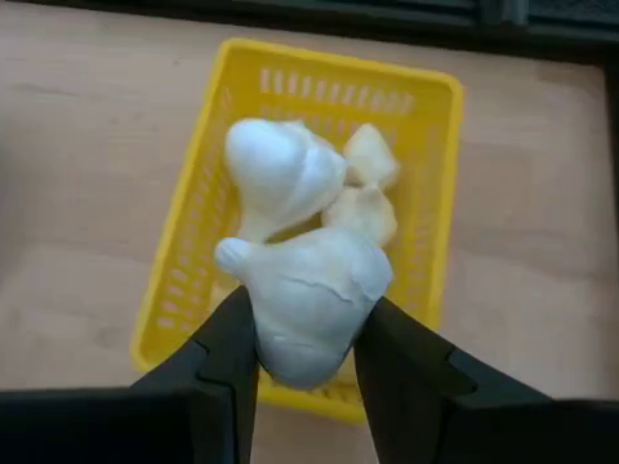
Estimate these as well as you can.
How far away does the spot at (x=306, y=362) sit from the point where this was shot in m?

~0.087 m

Can you tell me whether the spot at (x=426, y=427) or the spot at (x=334, y=299) is closer to the camera?

the spot at (x=426, y=427)

Let me know the depth of the spot at (x=52, y=145). Report lengths in m.

~0.235 m

What's the straight distance from the spot at (x=52, y=145) over to the spot at (x=70, y=181) in m?

~0.027 m

